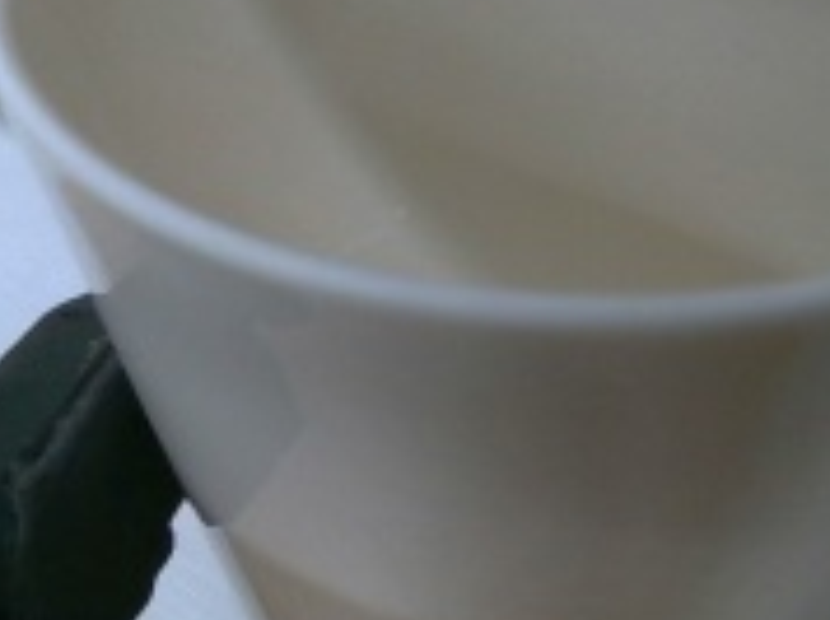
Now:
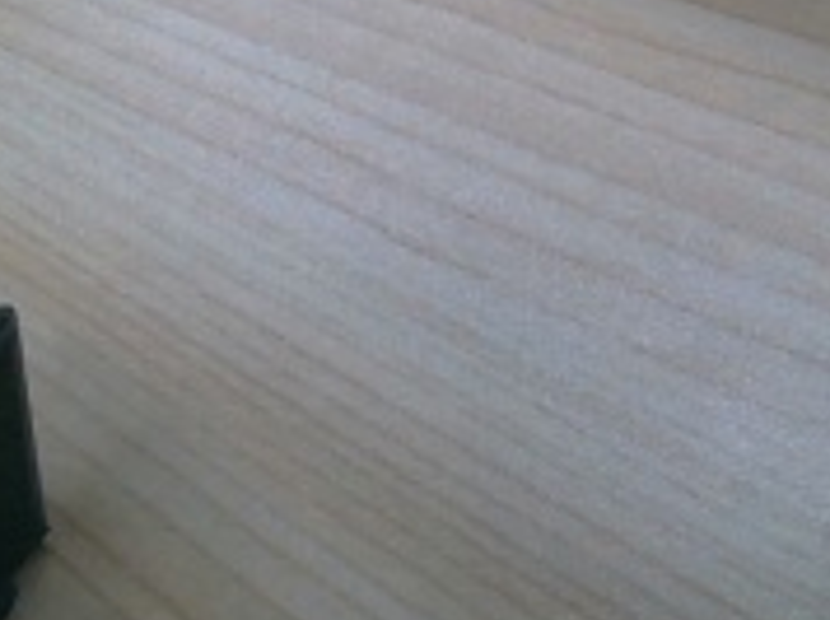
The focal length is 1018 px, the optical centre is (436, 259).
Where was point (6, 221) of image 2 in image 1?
out of view
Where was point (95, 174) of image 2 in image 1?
out of view
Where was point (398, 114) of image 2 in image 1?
out of view
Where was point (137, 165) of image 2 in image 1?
out of view
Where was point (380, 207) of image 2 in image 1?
out of view
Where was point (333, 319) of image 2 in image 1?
out of view
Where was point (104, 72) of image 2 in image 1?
out of view
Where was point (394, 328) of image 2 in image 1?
out of view
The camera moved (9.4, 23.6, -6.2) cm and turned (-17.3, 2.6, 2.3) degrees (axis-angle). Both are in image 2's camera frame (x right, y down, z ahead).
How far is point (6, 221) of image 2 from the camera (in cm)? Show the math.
In image 1: out of view, so can't triangulate
Depth by eye ≈ 11.1 cm
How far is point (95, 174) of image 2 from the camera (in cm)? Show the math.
In image 1: out of view, so can't triangulate
Depth by eye ≈ 11.4 cm
